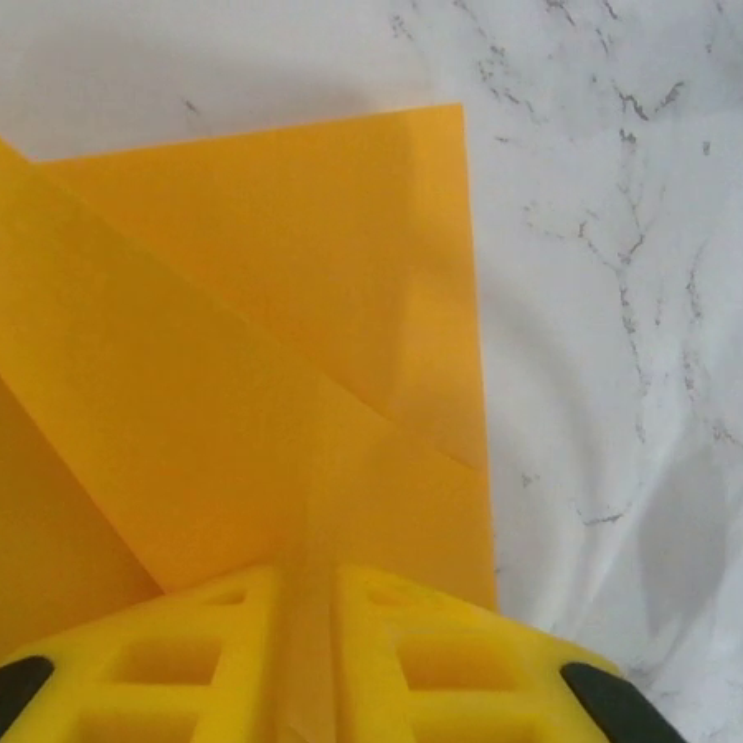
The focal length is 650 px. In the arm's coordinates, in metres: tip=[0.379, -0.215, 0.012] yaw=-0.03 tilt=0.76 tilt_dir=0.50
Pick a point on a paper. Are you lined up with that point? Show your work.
Paper: pixel (187, 380)
Spot straight below the gripper: (306, 594)
Error right in the image: about -0.020 m
Error up in the image: about 0.033 m
Image right, in the arm's axes = (cos(yaw), sin(yaw)) = (cos(-0.03), sin(-0.03)) = (1.000, -0.030)
Image up, in the arm's axes = (-sin(yaw), cos(yaw)) = (0.030, 1.000)
Move = error right * image right + error up * image up = -0.020 * (1.000, -0.030) + 0.033 * (0.030, 1.000) = (-0.019, 0.034) m
Target = tip + move = (0.379, -0.215) + (-0.019, 0.034) = (0.360, -0.181) m
Length of the move = sqrt((-0.019)^2 + 0.034^2) = 0.039 m
Lined up (within 0.02 m)? 0.039 >= 0.02, so no
